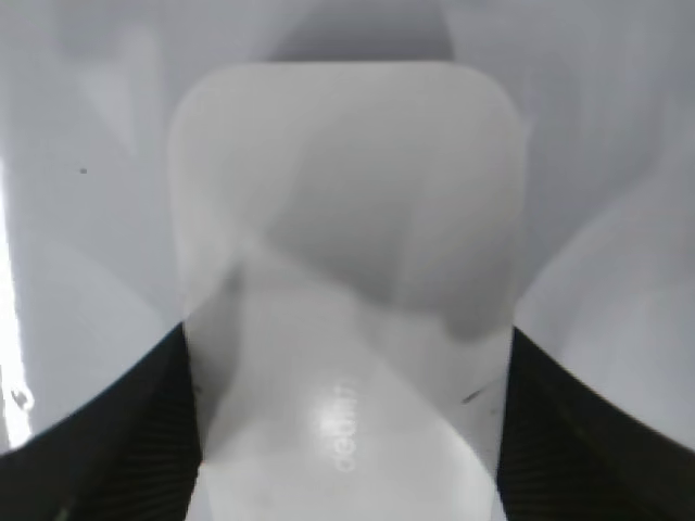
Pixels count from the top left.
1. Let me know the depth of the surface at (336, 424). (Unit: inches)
It's roughly 4.0 in from the lens.
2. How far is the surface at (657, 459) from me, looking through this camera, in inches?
About 2.7 in from the camera.
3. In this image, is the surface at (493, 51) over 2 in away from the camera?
Yes
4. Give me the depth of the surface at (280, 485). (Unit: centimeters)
I'd estimate 10.6 cm.
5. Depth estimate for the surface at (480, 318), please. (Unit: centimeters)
The depth is 9.8 cm.
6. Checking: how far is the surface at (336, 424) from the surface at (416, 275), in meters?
Estimated: 0.033 m.
